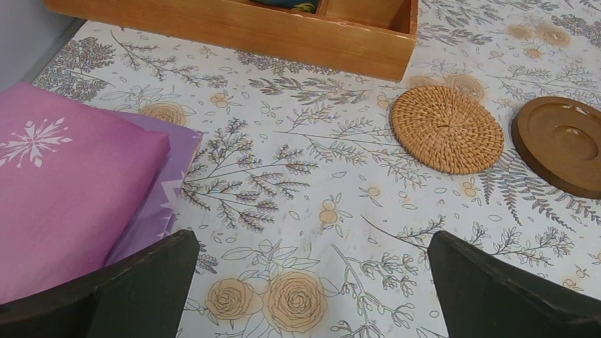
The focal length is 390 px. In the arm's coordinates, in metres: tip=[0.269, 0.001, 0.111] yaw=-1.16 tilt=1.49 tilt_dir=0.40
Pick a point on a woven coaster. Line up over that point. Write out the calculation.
Woven coaster: at (444, 128)
Going straight down, the gripper lands at: (296, 322)
Offset right in the image ≈ 0.120 m
Offset up in the image ≈ 0.165 m
Image right, in the arm's axes = (cos(yaw), sin(yaw)) = (cos(-1.16), sin(-1.16)) = (0.399, -0.917)
Image up, in the arm's axes = (-sin(yaw), cos(yaw)) = (0.917, 0.399)
Move = offset right · image right + offset up · image up = 0.120 · (0.399, -0.917) + 0.165 · (0.917, 0.399) = (0.199, -0.044) m
Goal = tip + move = (0.269, 0.001) + (0.199, -0.044) = (0.468, -0.043) m
Distance to move = √(0.199² + (-0.044)²) = 0.204 m
Lined up already (within 0.02 m)? 0.204 ≥ 0.02, so no
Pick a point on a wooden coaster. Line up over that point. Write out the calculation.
Wooden coaster: at (569, 141)
Going straight down, the gripper lands at: (296, 322)
Offset right in the image ≈ 0.237 m
Offset up in the image ≈ 0.164 m
Image right, in the arm's axes = (cos(yaw), sin(yaw)) = (cos(-1.16), sin(-1.16)) = (0.399, -0.917)
Image up, in the arm's axes = (-sin(yaw), cos(yaw)) = (0.917, 0.399)
Move = offset right · image right + offset up · image up = 0.237 · (0.399, -0.917) + 0.164 · (0.917, 0.399) = (0.245, -0.152) m
Goal = tip + move = (0.269, 0.001) + (0.245, -0.152) = (0.514, -0.151) m
Distance to move = √(0.245² + (-0.152)²) = 0.288 m
Lined up already (within 0.02 m)? 0.288 ≥ 0.02, so no
